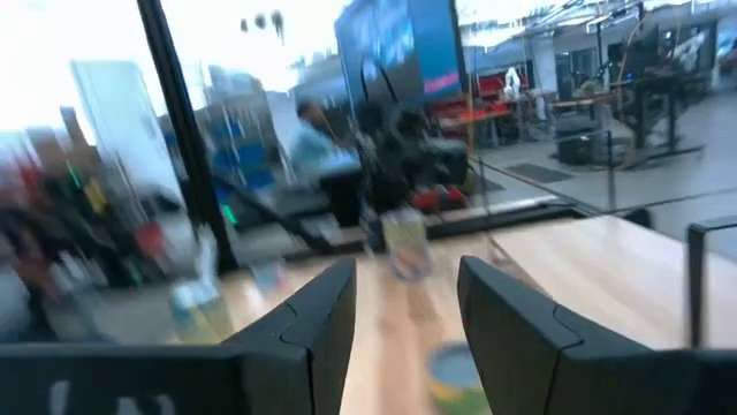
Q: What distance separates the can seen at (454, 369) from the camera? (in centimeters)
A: 34.8 centimeters, roughly.
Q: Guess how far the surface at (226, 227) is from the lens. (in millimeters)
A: The surface at (226, 227) sits about 795 millimeters away.
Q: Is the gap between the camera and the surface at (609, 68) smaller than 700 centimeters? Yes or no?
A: yes
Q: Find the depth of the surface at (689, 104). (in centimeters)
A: 329.6 centimeters from the camera.
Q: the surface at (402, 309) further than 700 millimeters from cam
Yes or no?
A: no
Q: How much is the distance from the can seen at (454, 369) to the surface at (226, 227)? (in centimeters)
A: Straight line: 60.6 centimeters.
